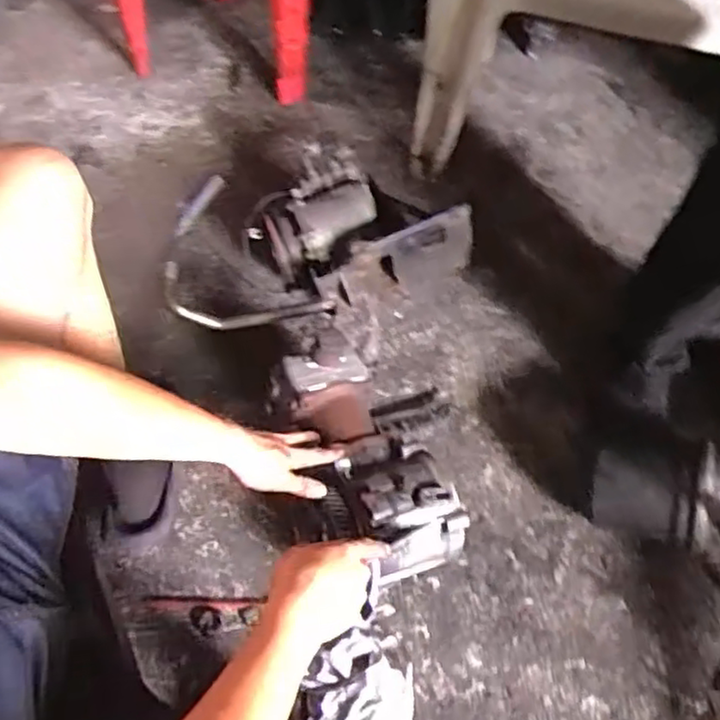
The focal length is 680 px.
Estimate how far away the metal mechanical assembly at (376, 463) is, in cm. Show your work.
Endpoints: (349, 349), (406, 578)
True size: about 30.4 cm
Size in pixels = sqrt((406 - 349)^2 + (578 - 349)^2) = 236 px
Depth = focal length * true size / size in pixels = 680 * 30.4 / 236 = 87.6 cm
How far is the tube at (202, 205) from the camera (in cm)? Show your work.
Endpoints: (209, 178), (329, 312)
True size: about 27.2 cm
Size in pixels = sqrt((329 - 209)^2 + (312 - 178)^2) = 180 px
Depth = focal length * true size / size in pixels = 680 * 27.2 / 180 = 102.8 cm
